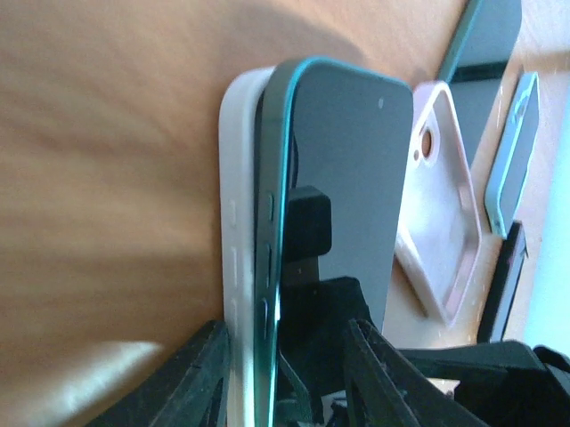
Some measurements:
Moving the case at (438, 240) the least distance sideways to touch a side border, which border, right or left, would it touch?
right
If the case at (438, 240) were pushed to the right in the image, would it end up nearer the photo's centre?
no
